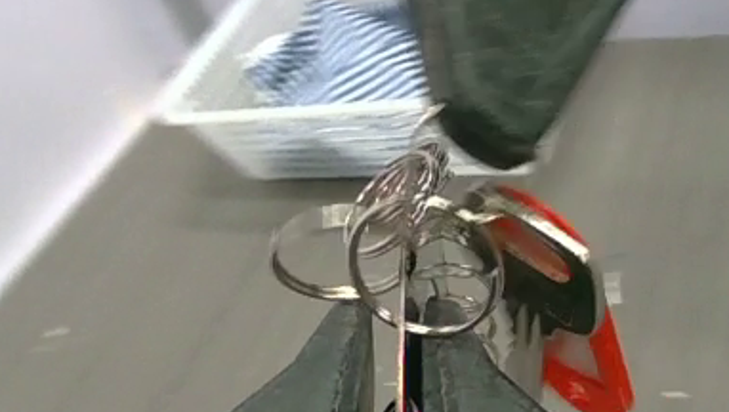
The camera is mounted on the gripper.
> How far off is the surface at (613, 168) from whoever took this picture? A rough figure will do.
603 mm
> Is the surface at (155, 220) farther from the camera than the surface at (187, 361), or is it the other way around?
The surface at (155, 220)
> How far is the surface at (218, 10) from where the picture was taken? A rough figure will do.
976 mm
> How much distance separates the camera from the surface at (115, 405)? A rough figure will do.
608 mm
